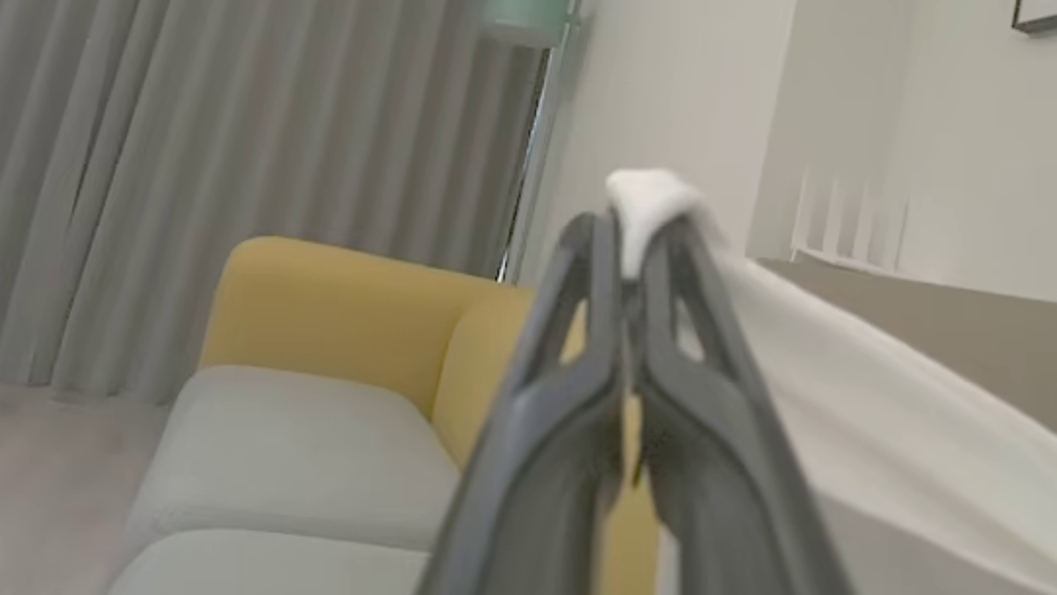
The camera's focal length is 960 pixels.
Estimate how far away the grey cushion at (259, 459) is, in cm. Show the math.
Actual span ≈ 54.1 cm
Endpoints: (153, 463), (446, 454)
Span in pixels = √((446 - 153)² + (463 - 454)²) = 293 px
Distance from the camera = focal length × actual span / span in pixels = 960 × 54.1 / 293 = 177.3 cm
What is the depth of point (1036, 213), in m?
1.51
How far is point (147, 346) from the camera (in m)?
3.21
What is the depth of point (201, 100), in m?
3.30
